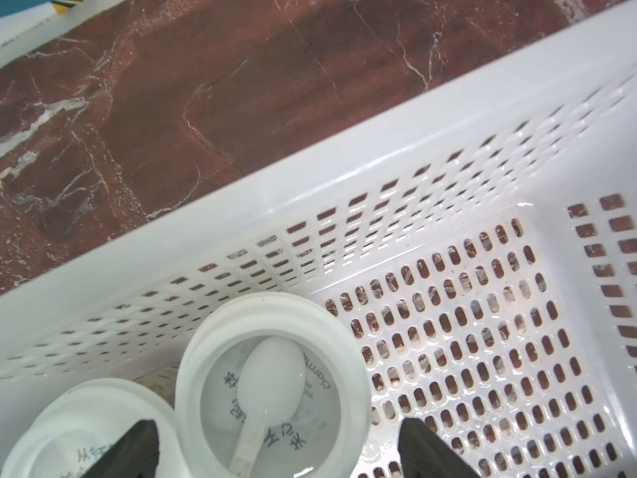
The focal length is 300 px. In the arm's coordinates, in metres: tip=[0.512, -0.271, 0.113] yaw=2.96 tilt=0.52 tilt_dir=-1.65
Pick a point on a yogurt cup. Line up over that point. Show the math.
Yogurt cup: pixel (215, 413)
Going straight down, the gripper lands at: (278, 418)
Offset right in the image ~ -0.024 m
Offset up in the image ~ 0.001 m
Image right, in the arm's axes = (cos(yaw), sin(yaw)) = (cos(2.96), sin(2.96)) = (-0.984, 0.181)
Image up, in the arm's axes = (-sin(yaw), cos(yaw)) = (-0.181, -0.984)
Move = offset right * image right + offset up * image up = -0.024 * (-0.984, 0.181) + 0.001 * (-0.181, -0.984) = (0.023, -0.005) m
New position = tip + move = (0.512, -0.271) + (0.023, -0.005) = (0.535, -0.276) m
Length of the move = sqrt(0.023**2 + (-0.005)**2) = 0.024 m
Lined up already (within 0.02 m)? 0.024 >= 0.02, so no
